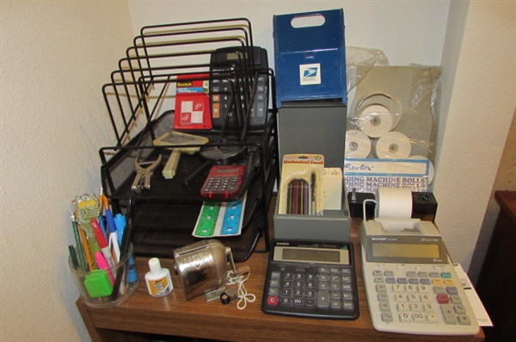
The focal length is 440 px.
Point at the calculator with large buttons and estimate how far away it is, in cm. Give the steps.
Location: (413, 280)
Edge pixels: (371, 220), (451, 334)
Size in pixels = √((451 - 371)² + (334 - 220)²) = 139 px
True size ≈ 22.9 cm
Depth = focal length · true size / size in pixels = 440 · 22.9 / 139 = 72.5 cm
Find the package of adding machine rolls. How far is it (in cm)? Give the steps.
Location: (392, 129)
Edge pixels: (373, 192), (408, 65)
Size in pixels = √((408 - 373)² + (192 - 65)²) = 132 px
True size ≈ 28.2 cm
Depth = focal length · true size / size in pixels = 440 · 28.2 / 132 = 94.0 cm
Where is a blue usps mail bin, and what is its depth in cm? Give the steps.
Location: (310, 57)
Edge pixels: (309, 99), (311, 12)
Size in pixels = √((311 - 309)² + (99 - 12)²) = 87 px
True size ≈ 17.6 cm
Depth = focal length · true size / size in pixels = 440 · 17.6 / 87 = 89.0 cm
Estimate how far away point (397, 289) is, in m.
0.715
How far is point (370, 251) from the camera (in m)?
0.772
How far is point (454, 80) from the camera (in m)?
0.864
